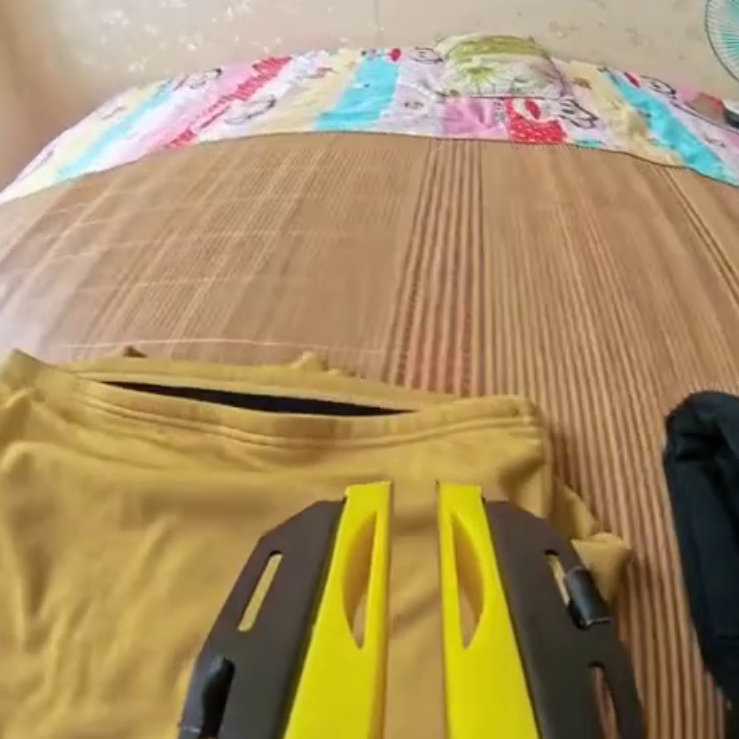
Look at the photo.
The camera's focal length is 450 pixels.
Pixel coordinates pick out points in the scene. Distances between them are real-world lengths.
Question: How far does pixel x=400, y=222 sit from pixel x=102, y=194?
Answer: 22.6 in.

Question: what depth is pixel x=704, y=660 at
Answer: 6.8 in.

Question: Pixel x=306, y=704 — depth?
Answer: 2.2 in.

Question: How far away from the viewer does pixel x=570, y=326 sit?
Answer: 14.6 in.

